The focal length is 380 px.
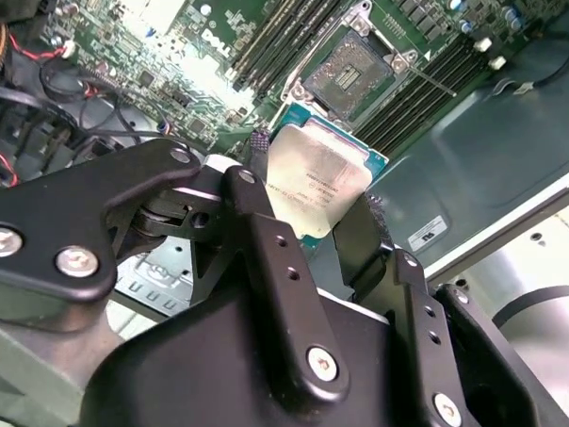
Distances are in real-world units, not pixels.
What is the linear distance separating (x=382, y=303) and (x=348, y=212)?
5.6 centimetres

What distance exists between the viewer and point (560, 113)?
240 millimetres

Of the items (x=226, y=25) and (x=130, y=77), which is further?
(x=130, y=77)

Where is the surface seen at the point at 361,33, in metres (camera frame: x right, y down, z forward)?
(0.061, -0.143, 0.295)

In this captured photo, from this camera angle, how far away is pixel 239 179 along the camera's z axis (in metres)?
0.108

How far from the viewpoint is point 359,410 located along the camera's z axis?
6.6 centimetres

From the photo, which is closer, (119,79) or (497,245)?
(497,245)

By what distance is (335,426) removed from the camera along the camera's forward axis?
0.201ft

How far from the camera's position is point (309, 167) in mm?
144

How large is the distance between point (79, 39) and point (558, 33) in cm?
37.5

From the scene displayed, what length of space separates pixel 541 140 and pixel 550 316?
19.0 cm

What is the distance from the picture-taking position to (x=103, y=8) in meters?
0.288

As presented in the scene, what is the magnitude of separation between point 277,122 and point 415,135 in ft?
0.421

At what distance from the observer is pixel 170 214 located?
101 mm

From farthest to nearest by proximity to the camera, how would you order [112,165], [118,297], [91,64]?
[118,297], [91,64], [112,165]

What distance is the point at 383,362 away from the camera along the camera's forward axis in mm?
80

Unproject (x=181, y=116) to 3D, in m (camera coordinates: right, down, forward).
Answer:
(-0.094, -0.089, 0.340)
